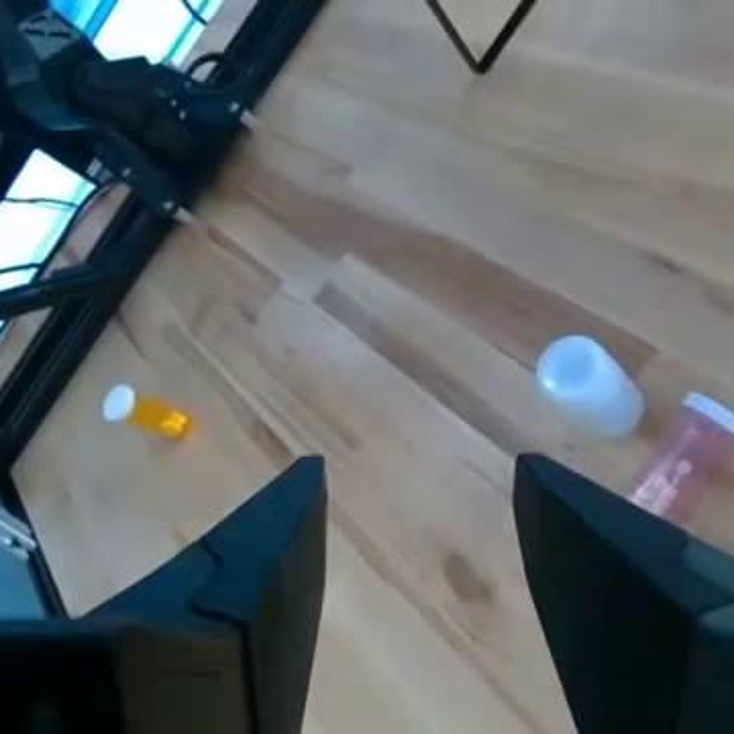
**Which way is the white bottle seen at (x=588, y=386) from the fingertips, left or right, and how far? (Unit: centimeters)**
My estimate is 8.3 cm to the right.

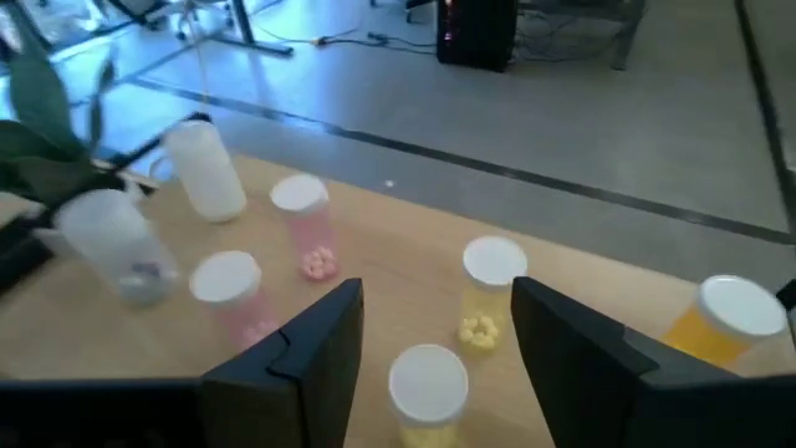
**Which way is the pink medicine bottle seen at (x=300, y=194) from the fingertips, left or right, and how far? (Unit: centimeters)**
My estimate is 6.2 cm to the left.

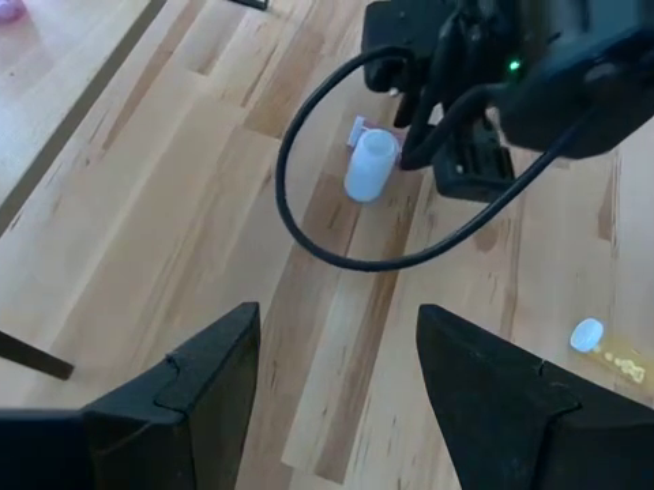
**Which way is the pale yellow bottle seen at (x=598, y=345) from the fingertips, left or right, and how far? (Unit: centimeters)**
My estimate is 22.2 cm to the right.

